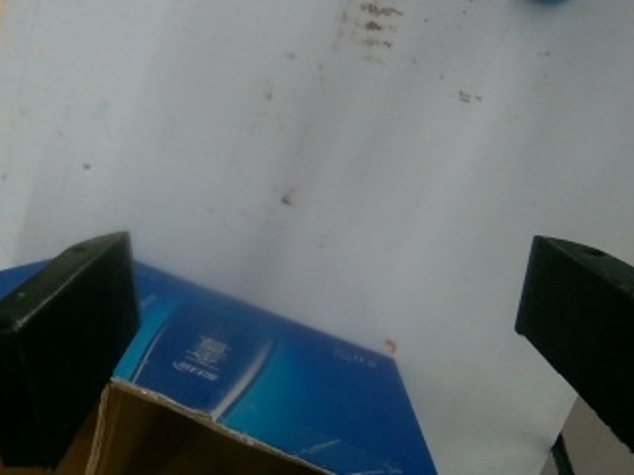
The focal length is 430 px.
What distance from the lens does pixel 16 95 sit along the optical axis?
0.31 metres

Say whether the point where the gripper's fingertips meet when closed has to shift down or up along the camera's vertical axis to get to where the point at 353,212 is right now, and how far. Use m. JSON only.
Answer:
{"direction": "up", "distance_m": 0.026}

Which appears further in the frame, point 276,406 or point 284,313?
point 284,313

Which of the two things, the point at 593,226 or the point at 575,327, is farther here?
the point at 593,226

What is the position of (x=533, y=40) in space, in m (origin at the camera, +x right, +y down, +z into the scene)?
(0.146, -0.134, 0.302)

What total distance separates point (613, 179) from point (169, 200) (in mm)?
318

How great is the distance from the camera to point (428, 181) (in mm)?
315

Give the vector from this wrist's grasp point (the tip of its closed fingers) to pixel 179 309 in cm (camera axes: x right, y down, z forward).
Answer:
(-8.9, 3.9, 15.5)

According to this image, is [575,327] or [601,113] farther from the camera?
[601,113]

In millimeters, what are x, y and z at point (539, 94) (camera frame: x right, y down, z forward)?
(152, -99, 307)

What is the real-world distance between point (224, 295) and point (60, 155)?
16.6 centimetres

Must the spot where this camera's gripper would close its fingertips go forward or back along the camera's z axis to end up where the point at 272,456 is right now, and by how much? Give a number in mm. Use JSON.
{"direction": "forward", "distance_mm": 66}

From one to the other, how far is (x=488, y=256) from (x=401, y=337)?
87 millimetres

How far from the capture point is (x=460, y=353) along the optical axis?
0.33 meters

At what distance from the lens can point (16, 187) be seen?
318 mm

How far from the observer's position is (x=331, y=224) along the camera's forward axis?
12.58 inches

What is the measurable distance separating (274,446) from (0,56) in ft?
1.12

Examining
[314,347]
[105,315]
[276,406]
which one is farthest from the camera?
[314,347]

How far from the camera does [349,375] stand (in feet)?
0.88

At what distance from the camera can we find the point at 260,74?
30.6cm

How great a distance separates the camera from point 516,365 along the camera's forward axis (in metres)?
0.33

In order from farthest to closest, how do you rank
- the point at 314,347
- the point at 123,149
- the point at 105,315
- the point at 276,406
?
the point at 123,149
the point at 314,347
the point at 276,406
the point at 105,315

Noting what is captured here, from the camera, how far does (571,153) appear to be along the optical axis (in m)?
0.31

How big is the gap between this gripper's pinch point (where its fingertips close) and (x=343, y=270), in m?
0.21

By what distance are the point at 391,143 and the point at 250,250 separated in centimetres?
12.9

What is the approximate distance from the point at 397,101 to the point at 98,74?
8.66 inches

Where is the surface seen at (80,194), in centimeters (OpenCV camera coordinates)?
(-18.3, -3.3, 31.8)
